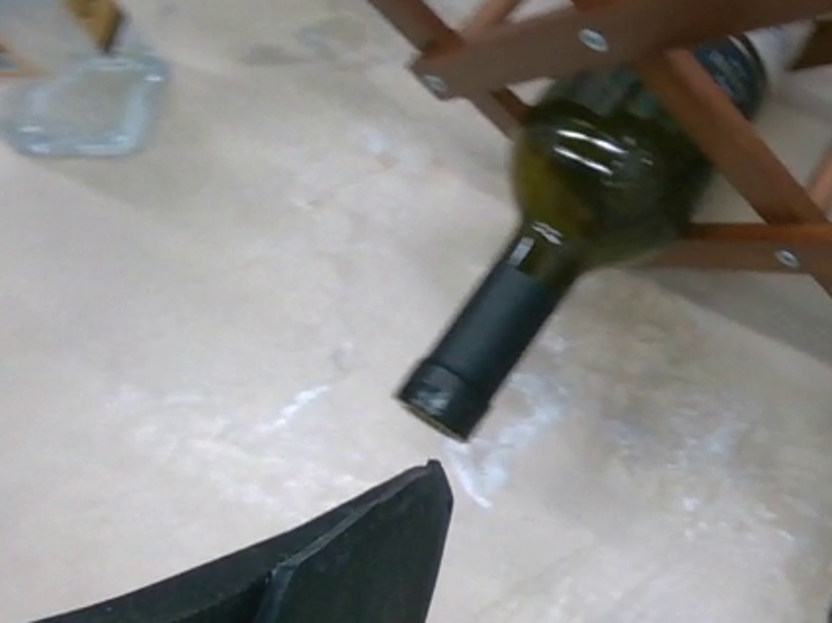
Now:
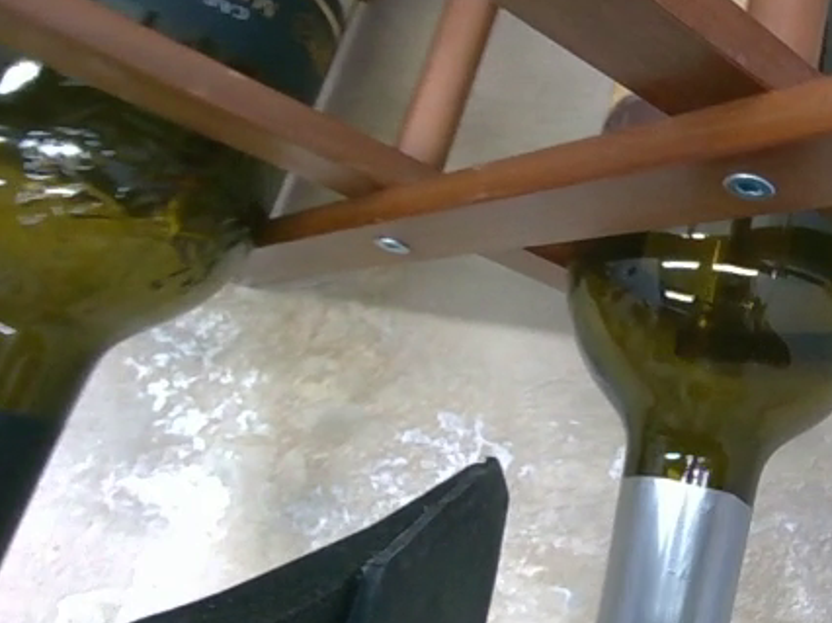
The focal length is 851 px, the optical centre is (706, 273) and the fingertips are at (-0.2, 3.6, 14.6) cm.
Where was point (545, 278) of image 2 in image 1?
out of view
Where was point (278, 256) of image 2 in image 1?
[683, 248]
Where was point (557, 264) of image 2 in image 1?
out of view
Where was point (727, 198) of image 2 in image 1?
out of view
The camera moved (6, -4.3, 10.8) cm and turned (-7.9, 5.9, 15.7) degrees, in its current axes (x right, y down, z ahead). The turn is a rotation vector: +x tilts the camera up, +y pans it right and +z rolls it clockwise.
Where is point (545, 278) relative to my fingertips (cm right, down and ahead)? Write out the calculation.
Match in image 1: out of view, so can't triangulate
Estimated depth ≈ 22.6 cm
Right of the camera = (x − centre x) × depth / focal length = (545 − 706) × 22.6 / 851 = -4.3 cm
Down from the camera = (y − centre y) × depth / focal length = (278 − 273) × 22.6 / 851 = 0.1 cm
From the fingertips = (right, down, depth) − fingertips = (-4.3, 0.1, 22.6) − (-0.2, 3.6, 14.6) = (-4.1, -3.5, 8.0) cm
If I closed now, would that point be between the fingertips? no
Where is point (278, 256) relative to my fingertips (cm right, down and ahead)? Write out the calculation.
Match in image 1: (683, 248)
Lens distortion: small
Corrected for the turn = (683, 248) rotated by (7.9, -5.9, -15.7) degrees = (573, 149)
Disparity in x = 573 − 278 = 295 px
Pixels from centre = 573 − 706 = -133 px
Depth = (focal length × move right − pixels from centre × move ahead) / disparity = (851 × 6 − (-133) × 10.8) / 295 = (5106 − (-1436.4)) / 295 = 6542.4 / 295 = 22.2 cm
Right of the camera = (x − centre x) × depth / focal length = (278 − 706) × 22.2 / 851 = -11.2 cm
Down from the camera = (y − centre y) × depth / focal length = (256 − 273) × 22.2 / 851 = -0.4 cm
From the fingertips = (right, down, depth) − fingertips = (-11.2, -0.4, 22.2) − (-0.2, 3.6, 14.6) = (-11.0, -4.0, 7.6) cm
If I closed now, would that point be between the fingertips? no
